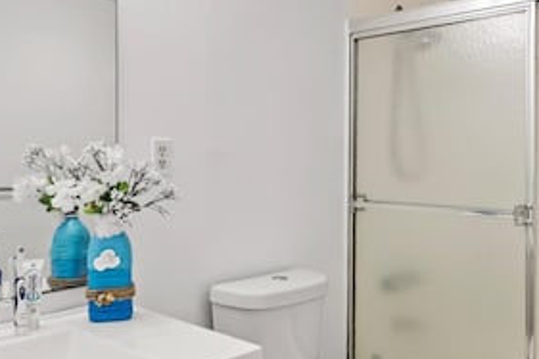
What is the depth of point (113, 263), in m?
1.587
